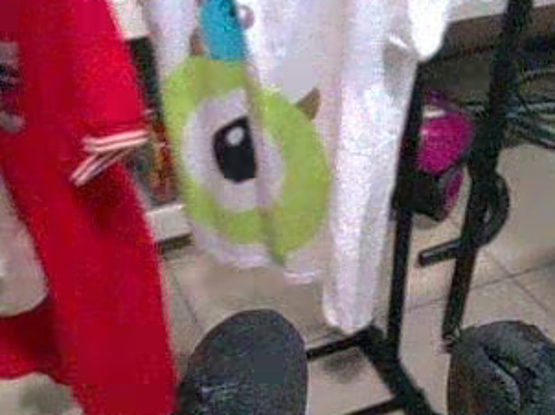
The camera is separated from the point at (407, 109) by 72.1 centimetres.
Ranking the point at (223, 342) and the point at (37, 403) by depth, the farther comes out as the point at (37, 403).
From the lens, the point at (74, 74) is about 53.0 centimetres away.
Along the camera's viewing axis, the point at (414, 393) is 99.0 centimetres out.
The point at (56, 193) sits 60.6 centimetres from the camera.
